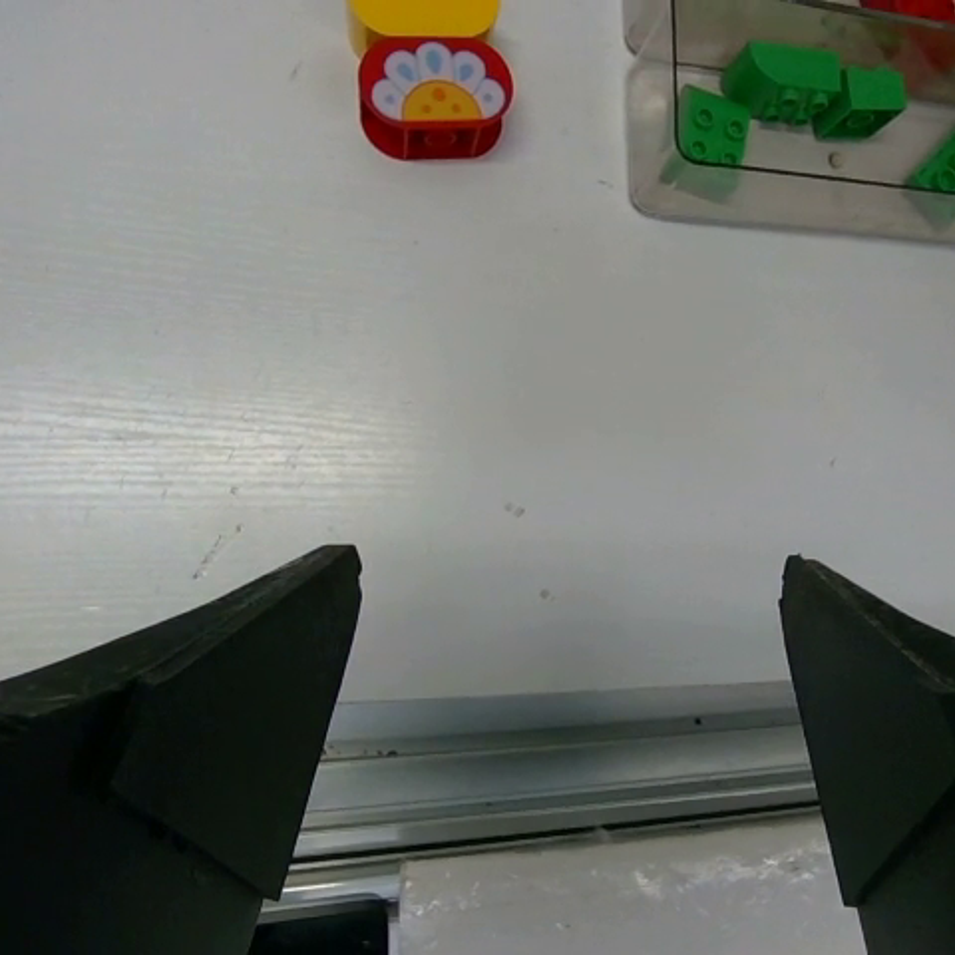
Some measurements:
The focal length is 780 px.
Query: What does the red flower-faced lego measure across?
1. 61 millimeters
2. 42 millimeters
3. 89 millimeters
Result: 1
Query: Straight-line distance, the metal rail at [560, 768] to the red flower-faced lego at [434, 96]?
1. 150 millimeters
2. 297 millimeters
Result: 2
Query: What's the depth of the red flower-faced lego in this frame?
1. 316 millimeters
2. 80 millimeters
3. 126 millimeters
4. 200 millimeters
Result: 1
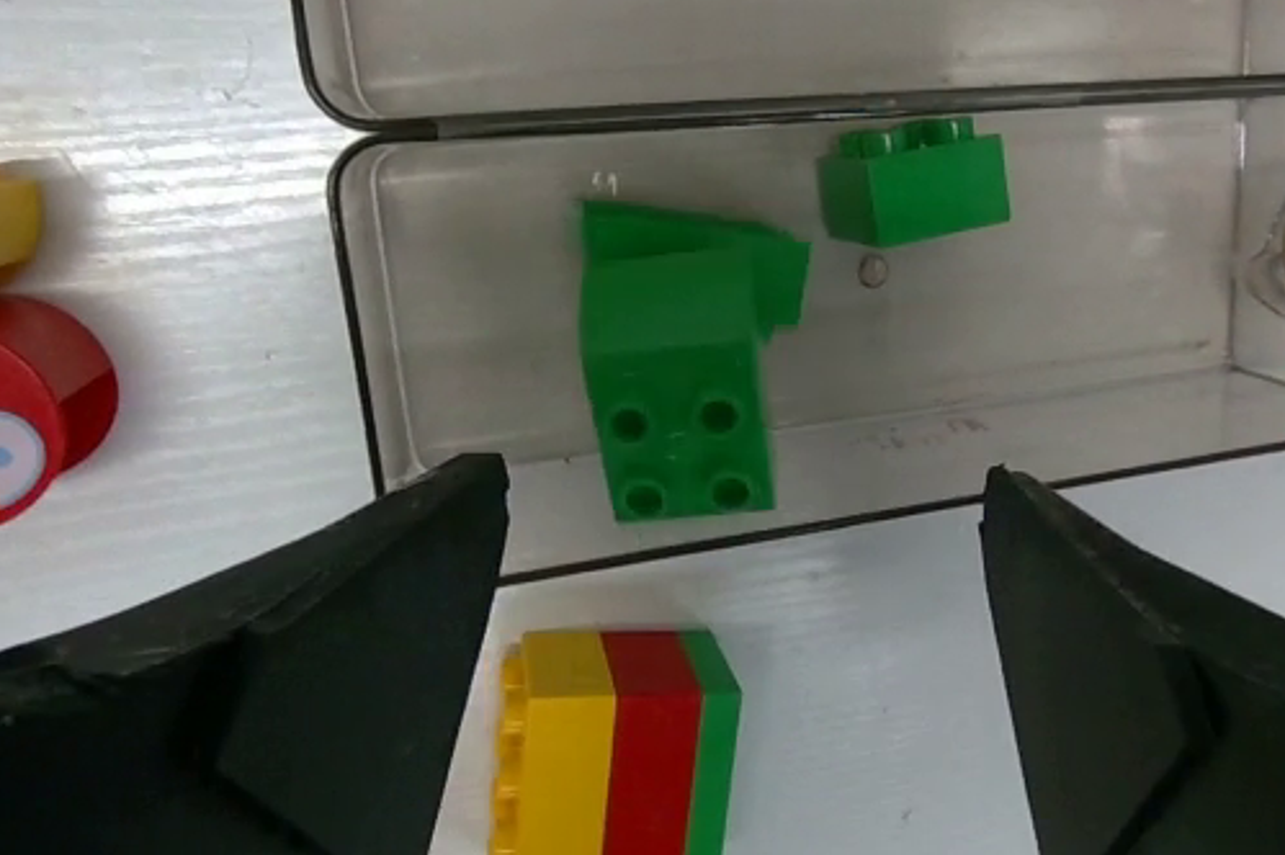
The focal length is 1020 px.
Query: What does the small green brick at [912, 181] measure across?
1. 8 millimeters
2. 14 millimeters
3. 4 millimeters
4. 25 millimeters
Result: 4
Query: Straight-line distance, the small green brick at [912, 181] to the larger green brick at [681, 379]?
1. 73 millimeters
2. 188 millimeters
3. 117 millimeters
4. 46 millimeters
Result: 1
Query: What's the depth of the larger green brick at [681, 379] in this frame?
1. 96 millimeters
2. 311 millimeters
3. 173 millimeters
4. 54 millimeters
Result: 3
